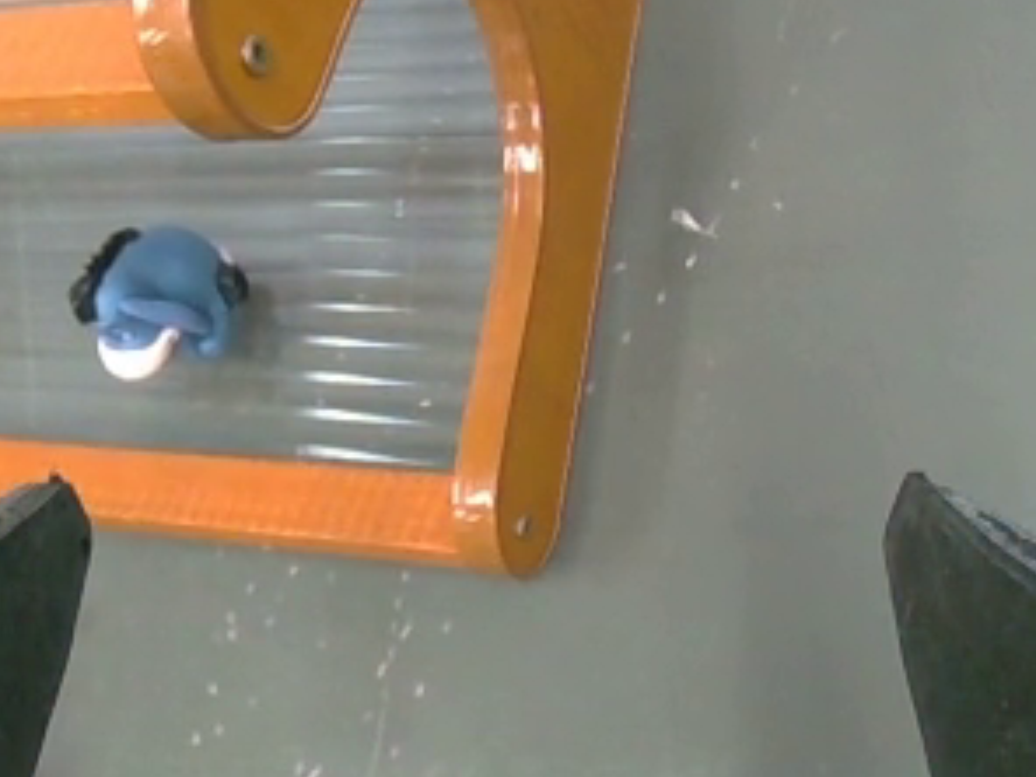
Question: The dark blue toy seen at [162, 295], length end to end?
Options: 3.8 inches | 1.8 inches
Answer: 1.8 inches

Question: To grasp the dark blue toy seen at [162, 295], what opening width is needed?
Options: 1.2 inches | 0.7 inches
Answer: 1.2 inches

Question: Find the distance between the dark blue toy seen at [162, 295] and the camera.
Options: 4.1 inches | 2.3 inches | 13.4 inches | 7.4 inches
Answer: 13.4 inches

